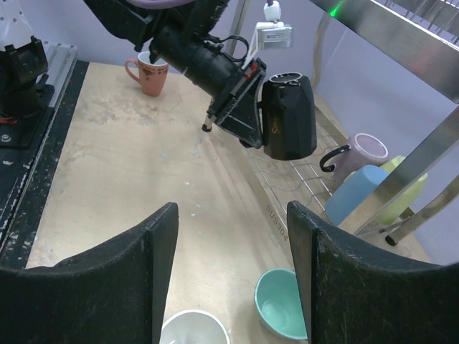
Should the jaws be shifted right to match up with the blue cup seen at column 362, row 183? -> Yes.
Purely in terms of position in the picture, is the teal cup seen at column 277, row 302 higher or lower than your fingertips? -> Lower.
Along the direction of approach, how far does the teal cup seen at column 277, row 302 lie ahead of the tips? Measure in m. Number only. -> 0.031
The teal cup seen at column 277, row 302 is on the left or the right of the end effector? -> right
